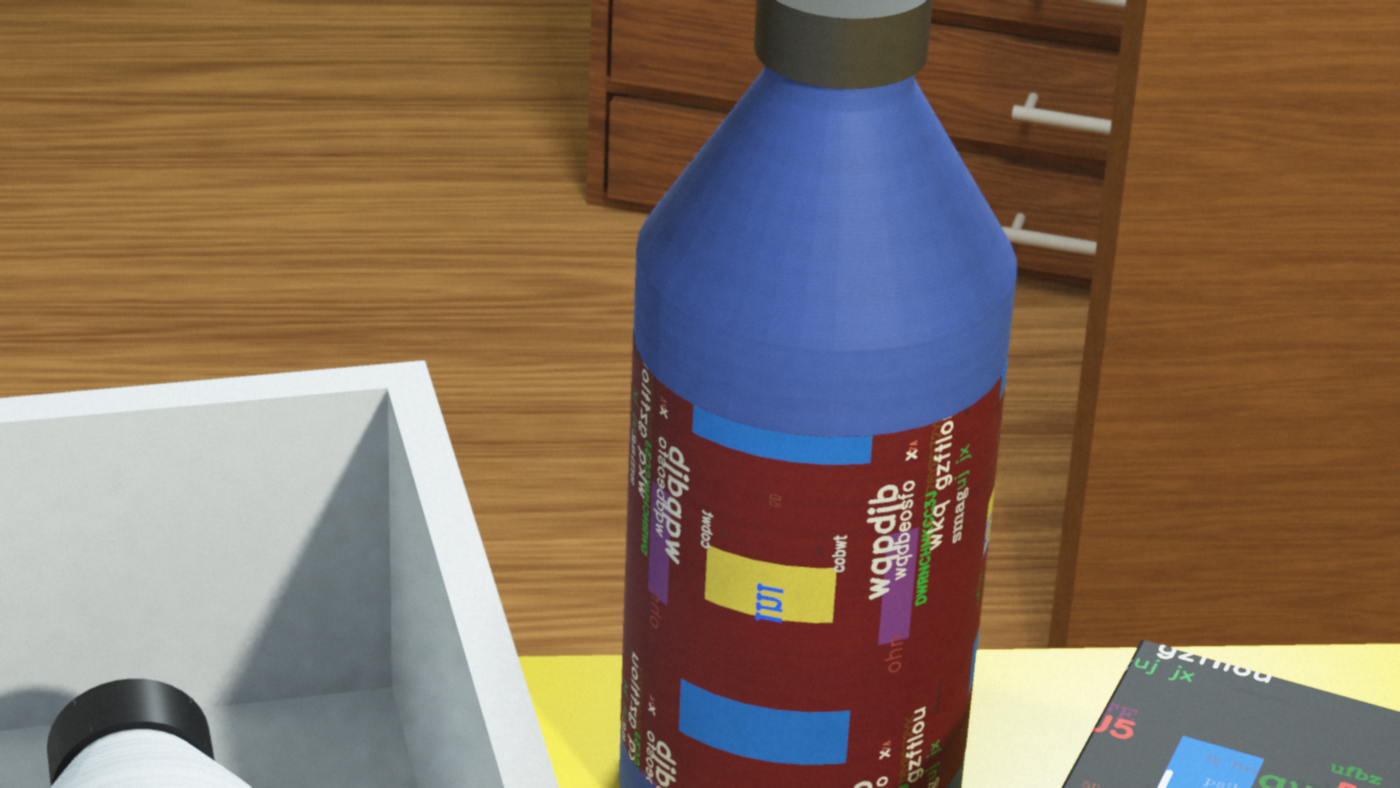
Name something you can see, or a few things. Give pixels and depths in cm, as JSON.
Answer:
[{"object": "bottle", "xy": [814, 427], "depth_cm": 54.3}]

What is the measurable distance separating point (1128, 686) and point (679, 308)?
102mm

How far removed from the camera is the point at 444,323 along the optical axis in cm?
244.2

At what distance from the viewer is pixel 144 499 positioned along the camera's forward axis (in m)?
0.607

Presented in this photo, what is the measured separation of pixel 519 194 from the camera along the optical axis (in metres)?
2.625

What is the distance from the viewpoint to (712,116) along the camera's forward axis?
2.531 meters

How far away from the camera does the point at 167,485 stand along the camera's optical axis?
0.606m

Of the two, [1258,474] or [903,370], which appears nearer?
[903,370]

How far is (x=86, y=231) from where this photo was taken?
2543mm

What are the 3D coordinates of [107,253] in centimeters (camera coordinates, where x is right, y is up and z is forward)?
(-47.2, 11.2, 251.4)

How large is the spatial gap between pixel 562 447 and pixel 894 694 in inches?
67.95

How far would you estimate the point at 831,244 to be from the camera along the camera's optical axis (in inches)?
21.05

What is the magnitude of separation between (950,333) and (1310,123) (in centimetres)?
128.9

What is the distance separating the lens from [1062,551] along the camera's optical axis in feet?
6.495

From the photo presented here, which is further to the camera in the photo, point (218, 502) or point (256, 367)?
point (256, 367)

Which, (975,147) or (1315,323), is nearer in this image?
(1315,323)

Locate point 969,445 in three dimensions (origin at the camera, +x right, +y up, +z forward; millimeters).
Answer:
(48, -9, 559)

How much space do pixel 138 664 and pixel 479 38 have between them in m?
2.282
